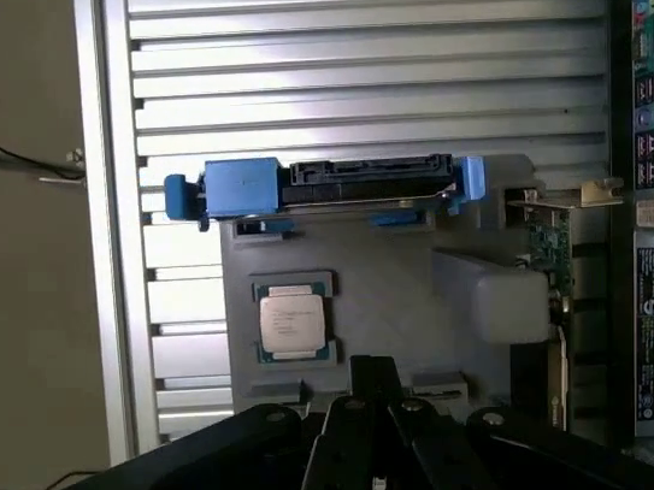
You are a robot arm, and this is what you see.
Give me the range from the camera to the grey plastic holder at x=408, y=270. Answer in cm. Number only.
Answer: 32.0
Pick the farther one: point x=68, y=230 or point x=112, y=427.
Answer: point x=68, y=230
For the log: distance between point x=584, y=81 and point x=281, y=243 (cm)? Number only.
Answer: 23.7
